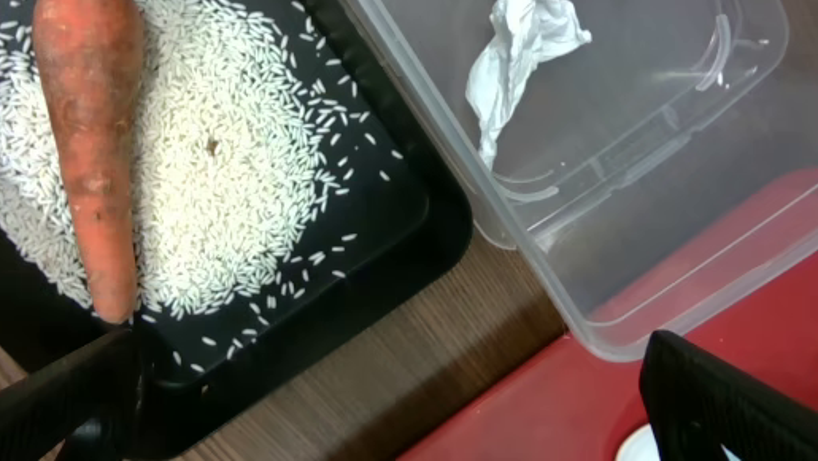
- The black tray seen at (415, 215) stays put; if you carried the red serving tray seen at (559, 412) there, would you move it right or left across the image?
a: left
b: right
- a: left
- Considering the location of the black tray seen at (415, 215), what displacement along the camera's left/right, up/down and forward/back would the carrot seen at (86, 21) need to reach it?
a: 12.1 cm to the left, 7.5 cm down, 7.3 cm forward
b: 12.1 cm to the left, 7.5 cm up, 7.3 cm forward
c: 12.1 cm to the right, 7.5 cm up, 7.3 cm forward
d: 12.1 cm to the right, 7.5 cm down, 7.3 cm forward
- d: 12.1 cm to the right, 7.5 cm down, 7.3 cm forward
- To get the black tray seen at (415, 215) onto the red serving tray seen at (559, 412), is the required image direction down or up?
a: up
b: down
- b: down
